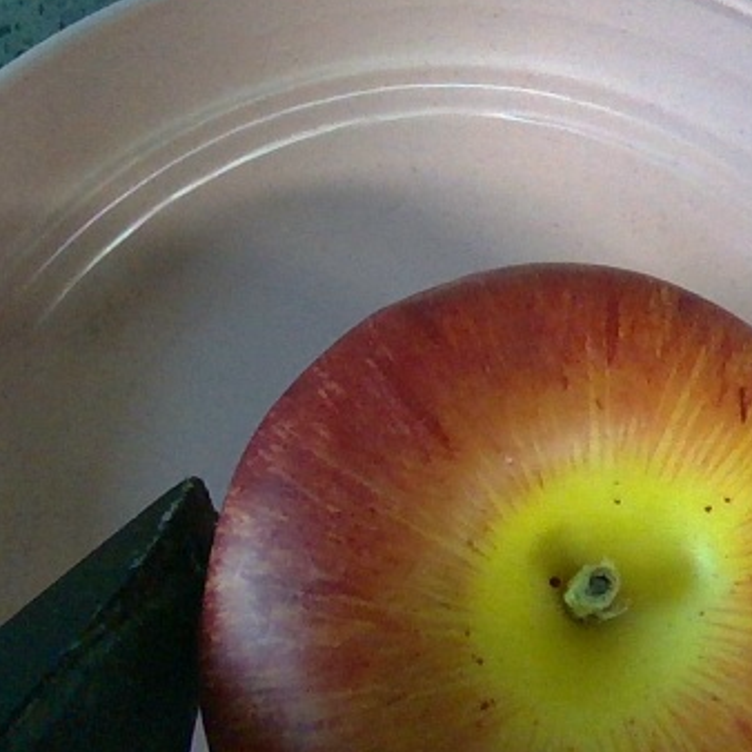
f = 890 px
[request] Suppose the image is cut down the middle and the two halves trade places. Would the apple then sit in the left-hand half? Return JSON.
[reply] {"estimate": "yes"}
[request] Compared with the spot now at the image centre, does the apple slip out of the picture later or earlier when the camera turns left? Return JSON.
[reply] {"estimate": "earlier"}
